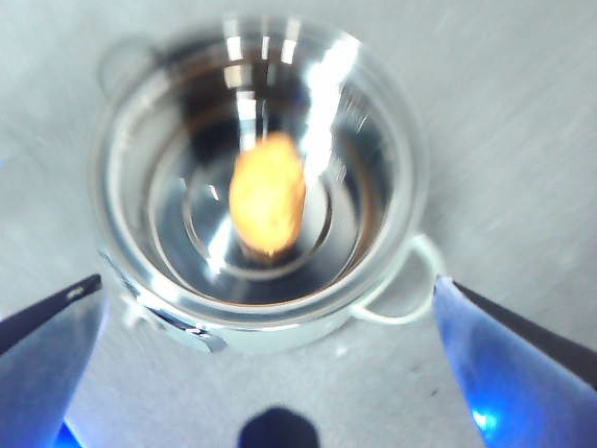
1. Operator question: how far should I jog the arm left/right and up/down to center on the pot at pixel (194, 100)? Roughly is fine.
left by 6 centimeters, then up by 0 centimeters
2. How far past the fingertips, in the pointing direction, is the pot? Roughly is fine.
28 centimeters
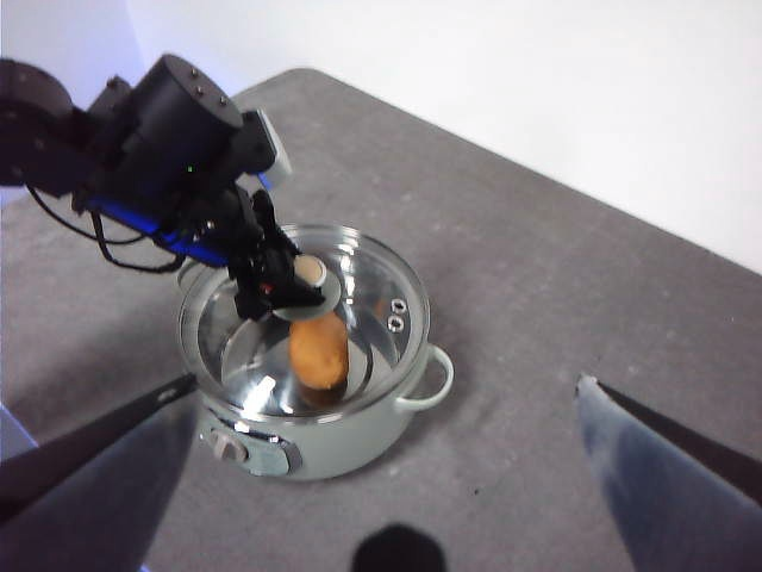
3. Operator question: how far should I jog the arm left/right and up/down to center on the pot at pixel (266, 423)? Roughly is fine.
left by 10 centimeters, then down by 20 centimeters
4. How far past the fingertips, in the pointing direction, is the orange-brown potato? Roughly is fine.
36 centimeters
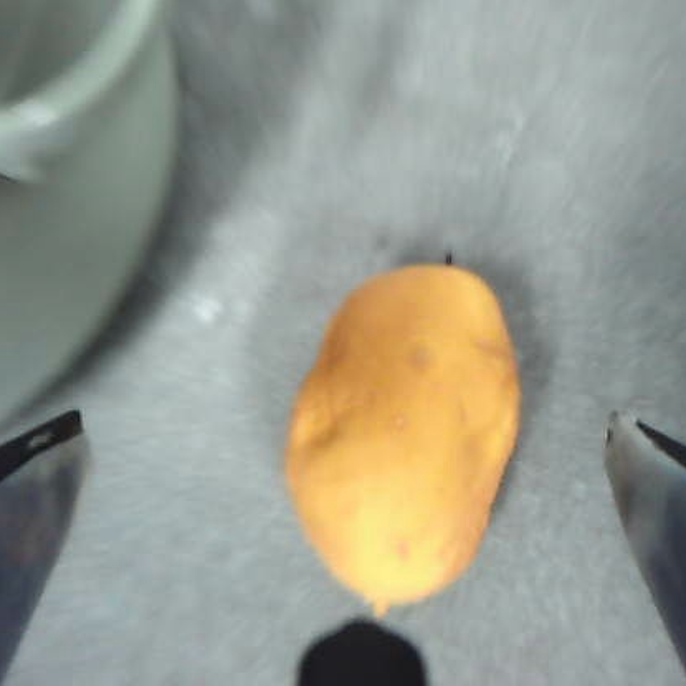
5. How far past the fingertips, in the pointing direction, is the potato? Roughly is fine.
5 centimeters
